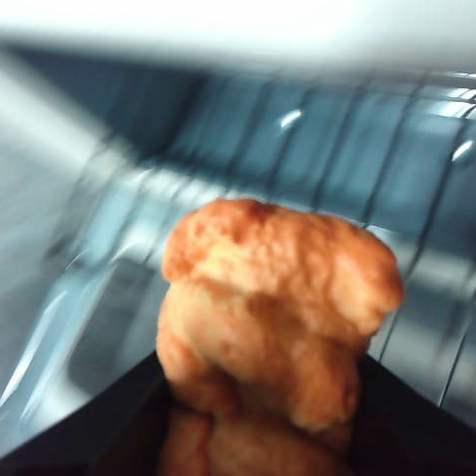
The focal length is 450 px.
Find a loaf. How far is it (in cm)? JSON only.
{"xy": [278, 306], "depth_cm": 9.1}
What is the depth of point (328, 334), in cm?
9.2
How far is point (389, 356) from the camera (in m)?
0.232
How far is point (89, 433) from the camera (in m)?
0.074
